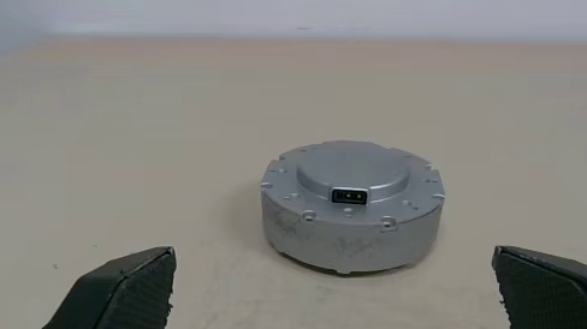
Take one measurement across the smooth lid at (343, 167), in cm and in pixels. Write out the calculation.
True size ≈ 5.1 cm
Edges: (299, 161), (408, 177)
Size in pixels = √((408 − 299)² + (177 − 161)²) = 110 px
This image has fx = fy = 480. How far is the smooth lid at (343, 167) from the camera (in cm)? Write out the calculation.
Distance from the camera = focal length × true size / size in pixels = 480 × 5.1 / 110 = 22.3 cm
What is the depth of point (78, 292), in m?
0.07
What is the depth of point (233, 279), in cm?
21.1
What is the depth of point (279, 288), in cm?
20.4
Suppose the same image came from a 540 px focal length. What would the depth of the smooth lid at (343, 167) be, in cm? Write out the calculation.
Distance from the camera = focal length × true size / size in pixels = 540 × 5.1 / 110 = 25.0 cm
